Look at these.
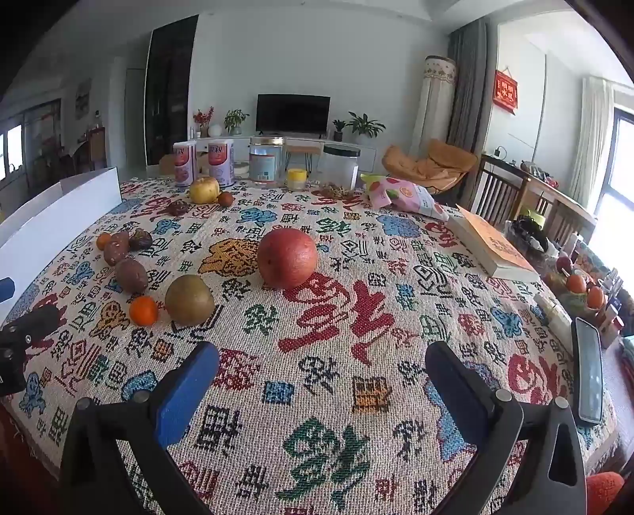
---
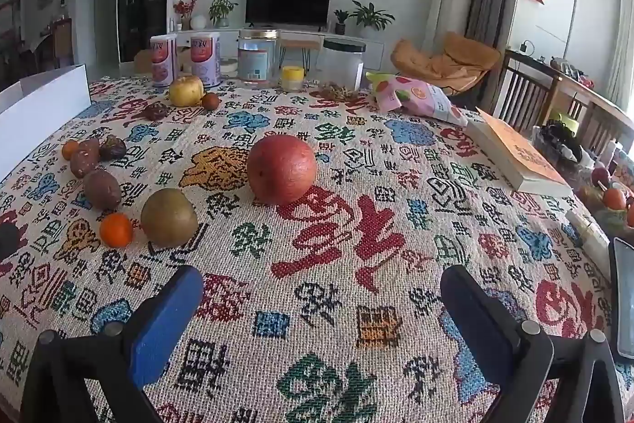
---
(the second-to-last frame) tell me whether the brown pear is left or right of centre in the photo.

left

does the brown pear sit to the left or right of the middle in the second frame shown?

left

